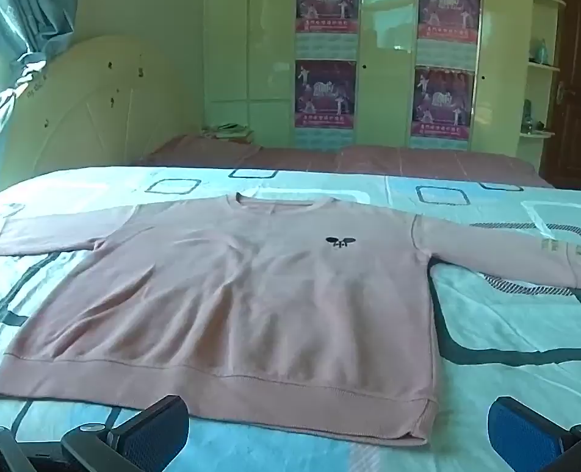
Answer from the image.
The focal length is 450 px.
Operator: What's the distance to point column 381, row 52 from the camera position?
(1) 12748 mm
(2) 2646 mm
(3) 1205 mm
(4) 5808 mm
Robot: 2
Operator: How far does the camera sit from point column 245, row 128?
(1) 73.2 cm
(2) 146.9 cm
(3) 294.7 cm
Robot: 3
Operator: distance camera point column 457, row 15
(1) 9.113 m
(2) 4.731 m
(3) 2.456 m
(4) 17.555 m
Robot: 3
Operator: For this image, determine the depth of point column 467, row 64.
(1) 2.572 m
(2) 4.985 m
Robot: 1
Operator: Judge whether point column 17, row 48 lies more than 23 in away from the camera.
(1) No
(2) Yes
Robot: 2
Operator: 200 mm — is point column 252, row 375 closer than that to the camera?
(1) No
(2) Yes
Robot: 1
